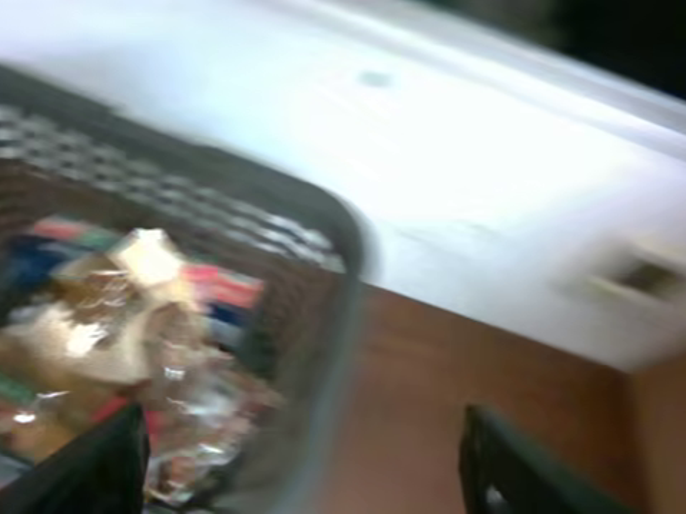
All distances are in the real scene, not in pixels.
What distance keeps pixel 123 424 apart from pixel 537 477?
2.66 inches

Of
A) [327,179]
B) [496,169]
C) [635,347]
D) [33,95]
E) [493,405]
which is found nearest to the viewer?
[33,95]

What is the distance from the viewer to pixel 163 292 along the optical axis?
0.444 metres

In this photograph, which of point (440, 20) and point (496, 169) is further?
point (496, 169)

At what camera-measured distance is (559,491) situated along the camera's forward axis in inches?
2.49

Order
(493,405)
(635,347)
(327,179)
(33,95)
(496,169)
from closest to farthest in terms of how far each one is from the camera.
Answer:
(33,95), (496,169), (327,179), (493,405), (635,347)

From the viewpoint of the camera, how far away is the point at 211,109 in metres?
0.528

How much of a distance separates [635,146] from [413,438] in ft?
1.404

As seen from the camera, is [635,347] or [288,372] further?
[635,347]

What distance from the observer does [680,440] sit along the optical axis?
69.3 centimetres

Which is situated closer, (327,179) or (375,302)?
(327,179)

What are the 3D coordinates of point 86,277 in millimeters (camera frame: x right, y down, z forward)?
(-254, 20, 439)

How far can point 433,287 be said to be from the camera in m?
0.726

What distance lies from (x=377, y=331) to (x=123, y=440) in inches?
24.95

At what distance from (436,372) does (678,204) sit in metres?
0.360

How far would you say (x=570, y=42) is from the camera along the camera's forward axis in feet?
1.566

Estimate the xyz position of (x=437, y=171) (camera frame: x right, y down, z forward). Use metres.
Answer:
(0.108, -0.099, 0.546)

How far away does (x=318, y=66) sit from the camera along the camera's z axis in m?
0.466

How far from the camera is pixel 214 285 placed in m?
0.497

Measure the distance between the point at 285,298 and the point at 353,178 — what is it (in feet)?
0.558

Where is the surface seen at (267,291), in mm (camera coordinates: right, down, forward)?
(-89, 40, 536)

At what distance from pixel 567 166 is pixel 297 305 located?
1.070 ft

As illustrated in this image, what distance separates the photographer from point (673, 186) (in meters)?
0.512
